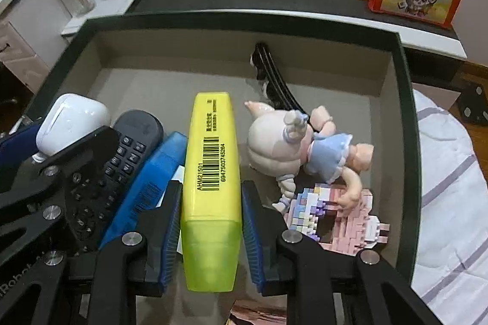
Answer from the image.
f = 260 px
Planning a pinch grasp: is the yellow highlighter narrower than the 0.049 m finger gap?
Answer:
yes
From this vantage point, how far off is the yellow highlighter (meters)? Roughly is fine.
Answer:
0.10
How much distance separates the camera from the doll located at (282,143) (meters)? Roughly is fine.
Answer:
0.14
